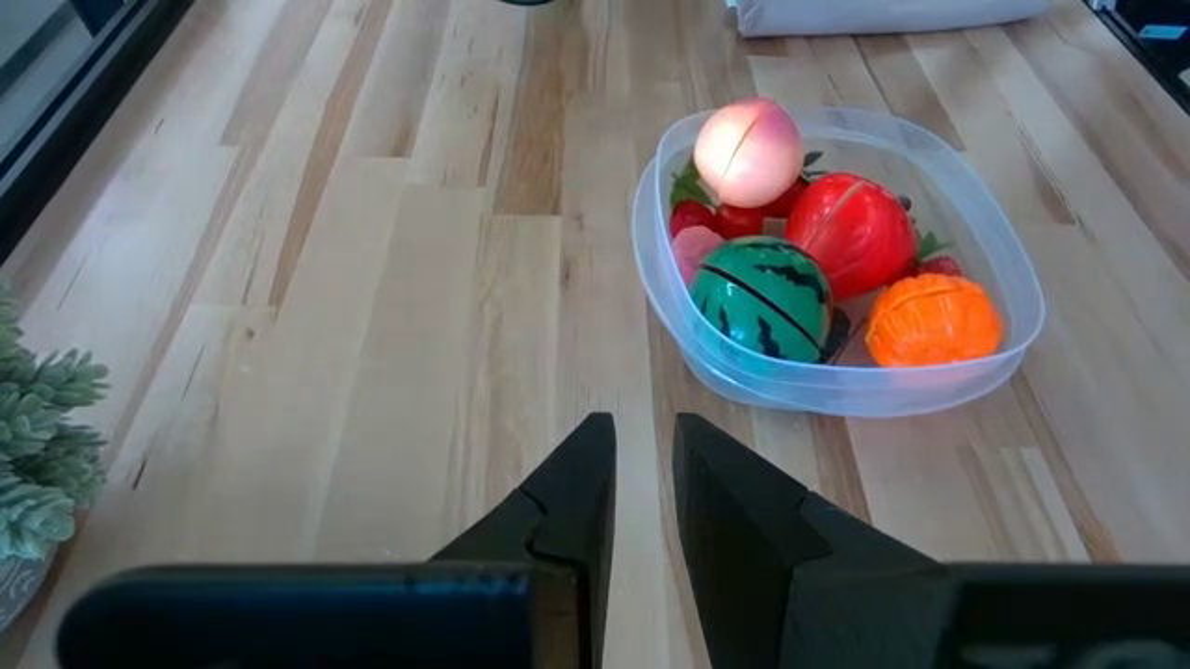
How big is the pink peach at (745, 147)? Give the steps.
Physical size ≈ 5.1 cm
Endpoints: (716, 112), (783, 192)
Size in the image = sqrt((783 - 716)^2 + (192 - 112)^2) = 104 px
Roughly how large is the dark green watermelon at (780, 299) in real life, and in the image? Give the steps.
Physical size ≈ 5.7 cm
Endpoints: (699, 272), (829, 316)
Size in the image = sqrt((829 - 699)^2 + (316 - 272)^2) = 137 px
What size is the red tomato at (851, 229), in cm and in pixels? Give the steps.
Physical size ≈ 5.6 cm
Endpoints: (814, 183), (893, 281)
Size in the image = sqrt((893 - 814)^2 + (281 - 183)^2) = 126 px
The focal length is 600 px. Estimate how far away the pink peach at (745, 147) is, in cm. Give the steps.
Depth = focal length * physical size / size in the image = 600 * 5.1 / 104 = 29.4 cm
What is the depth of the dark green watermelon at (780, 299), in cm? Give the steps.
Depth = focal length * physical size / size in the image = 600 * 5.7 / 137 = 25.0 cm
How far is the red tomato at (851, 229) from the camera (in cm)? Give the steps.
Depth = focal length * physical size / size in the image = 600 * 5.6 / 126 = 26.7 cm
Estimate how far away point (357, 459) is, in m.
0.249
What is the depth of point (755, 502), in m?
0.072
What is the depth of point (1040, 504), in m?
0.254
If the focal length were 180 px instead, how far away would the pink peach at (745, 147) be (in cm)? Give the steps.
Depth = focal length * physical size / size in the image = 180 * 5.1 / 104 = 8.8 cm
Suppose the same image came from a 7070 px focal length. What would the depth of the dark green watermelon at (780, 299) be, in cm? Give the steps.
Depth = focal length * physical size / size in the image = 7070 * 5.7 / 137 = 294.2 cm
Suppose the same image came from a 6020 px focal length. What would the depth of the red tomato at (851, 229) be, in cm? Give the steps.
Depth = focal length * physical size / size in the image = 6020 * 5.6 / 126 = 267.6 cm
